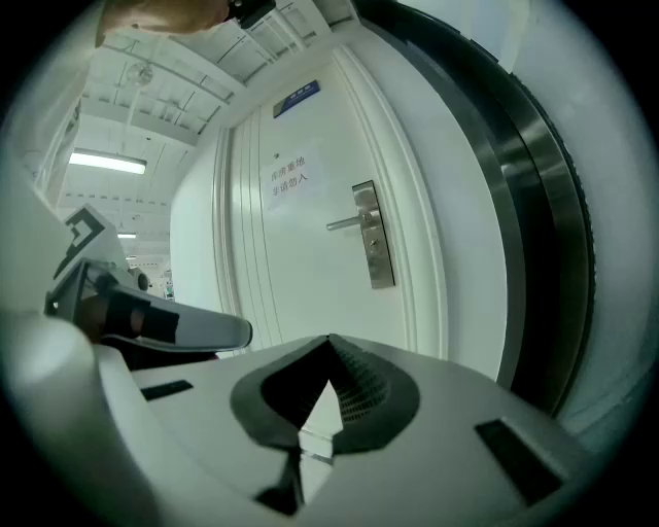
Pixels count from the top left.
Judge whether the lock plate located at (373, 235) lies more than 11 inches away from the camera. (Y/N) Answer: Y
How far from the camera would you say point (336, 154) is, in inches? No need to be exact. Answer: 20
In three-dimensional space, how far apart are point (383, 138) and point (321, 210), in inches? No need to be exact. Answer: 12
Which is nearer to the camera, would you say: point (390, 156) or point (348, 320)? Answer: point (390, 156)
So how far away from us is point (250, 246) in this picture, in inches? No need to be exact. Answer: 28
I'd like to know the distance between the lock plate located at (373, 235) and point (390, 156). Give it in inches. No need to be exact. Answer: 9
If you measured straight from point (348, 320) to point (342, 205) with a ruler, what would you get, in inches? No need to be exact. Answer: 15
